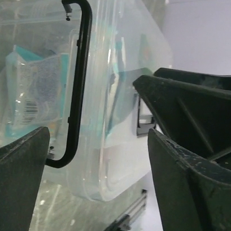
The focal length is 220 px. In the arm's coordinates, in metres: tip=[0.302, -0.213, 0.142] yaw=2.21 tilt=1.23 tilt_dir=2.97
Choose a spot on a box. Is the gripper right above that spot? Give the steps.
Box: at (113, 71)
Spot straight below the gripper: (100, 133)
Error right in the image ≈ 0.023 m
Error up in the image ≈ 0.043 m
Image right, in the arm's axes = (cos(yaw), sin(yaw)) = (cos(2.21), sin(2.21)) = (-0.597, 0.803)
Image up, in the arm's axes = (-sin(yaw), cos(yaw)) = (-0.803, -0.597)
Move = error right * image right + error up * image up = 0.023 * (-0.597, 0.803) + 0.043 * (-0.803, -0.597) = (-0.048, -0.007) m
Target = tip + move = (0.302, -0.213) + (-0.048, -0.007) = (0.254, -0.220) m
Length of the move = sqrt((-0.048)^2 + (-0.007)^2) = 0.049 m
Lined up (within 0.02 m)? 0.049 >= 0.02, so no
